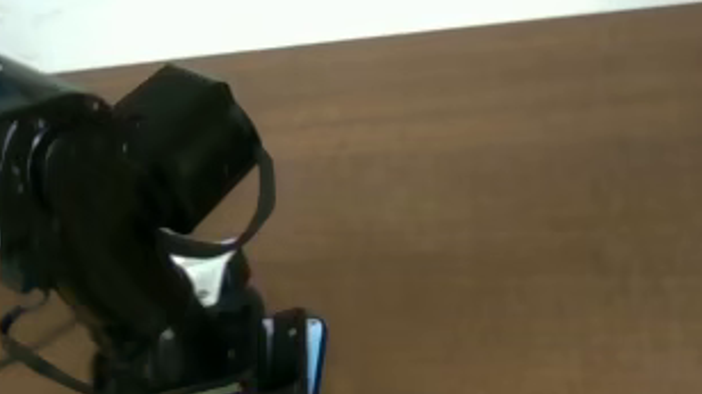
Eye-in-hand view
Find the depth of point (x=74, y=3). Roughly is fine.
72cm
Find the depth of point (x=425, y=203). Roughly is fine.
59cm
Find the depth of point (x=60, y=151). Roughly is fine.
28cm
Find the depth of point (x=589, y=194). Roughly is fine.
57cm
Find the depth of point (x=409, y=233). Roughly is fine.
57cm
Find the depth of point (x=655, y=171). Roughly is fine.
57cm
